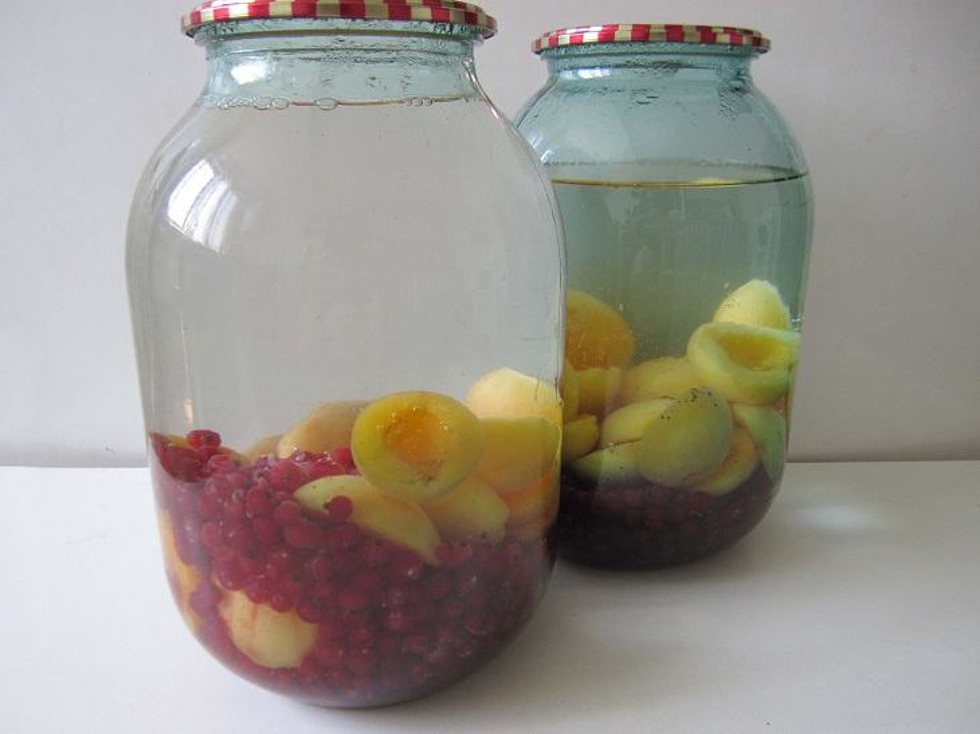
Give the true size of the glass jar at pixel x=673, y=287 along its longest axis.
That's around 23.2 centimeters.
teleop here, will the clear glass at pixel x=347, y=358 fit between the pads at 6.2 centimeters open?
no
How far away does the yellow apricot at pixel x=375, y=511 sit from the point where this was shot?
Looks like 49.3 centimeters.
Calculate the distance from the glass jar at pixel x=673, y=287 to the yellow apricot at pixel x=375, y=511.
Somewhere around 19.2 centimeters.
How long is the jar lid at pixel x=653, y=36, measured along its longest visible side?
I'd put the jar lid at pixel x=653, y=36 at 9.7 centimeters.
